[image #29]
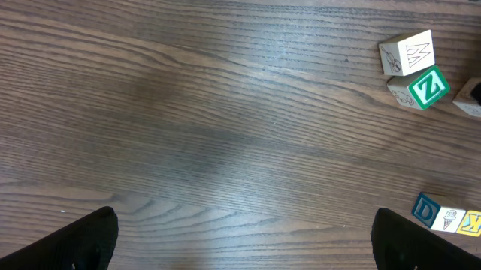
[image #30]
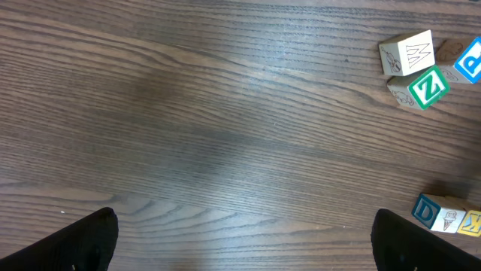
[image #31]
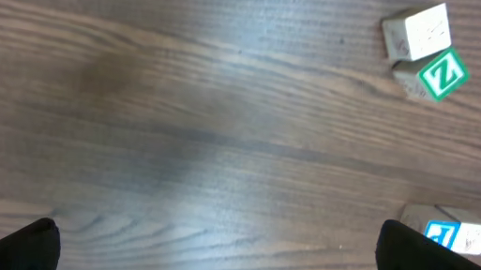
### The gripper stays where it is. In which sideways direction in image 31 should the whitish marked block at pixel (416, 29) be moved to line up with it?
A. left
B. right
A

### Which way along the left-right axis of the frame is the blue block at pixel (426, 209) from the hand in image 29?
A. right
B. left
A

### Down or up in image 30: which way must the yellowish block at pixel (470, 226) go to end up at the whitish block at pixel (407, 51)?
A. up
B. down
A

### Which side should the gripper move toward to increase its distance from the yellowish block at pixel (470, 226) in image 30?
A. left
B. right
A

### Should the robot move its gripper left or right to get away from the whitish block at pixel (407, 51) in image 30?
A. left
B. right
A

